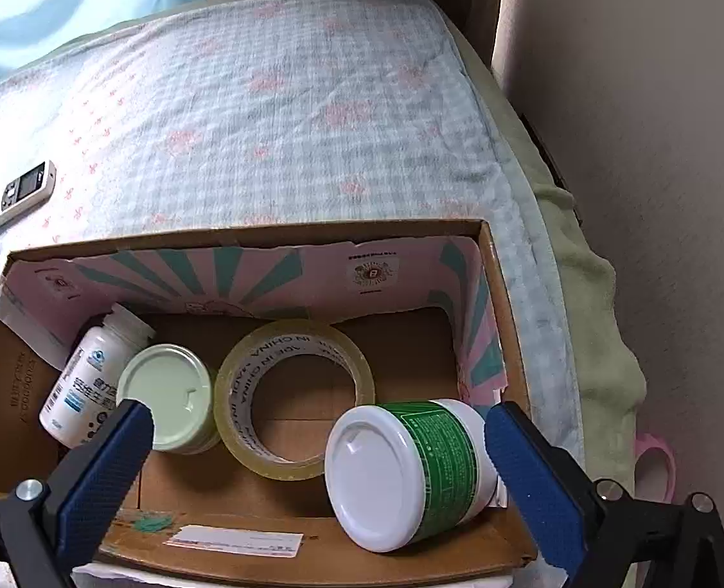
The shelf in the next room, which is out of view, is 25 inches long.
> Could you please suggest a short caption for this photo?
Open box of assorted items
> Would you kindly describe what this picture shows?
A gripper with blue pads is positioned over an open cardboard box holding several containers and a roll of tape, set on a checked, flower-patterned cloth.
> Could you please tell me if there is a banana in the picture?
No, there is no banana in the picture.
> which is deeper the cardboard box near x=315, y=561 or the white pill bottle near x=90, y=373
the white pill bottle
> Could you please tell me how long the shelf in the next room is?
The shelf in the next room is 25 inches long.
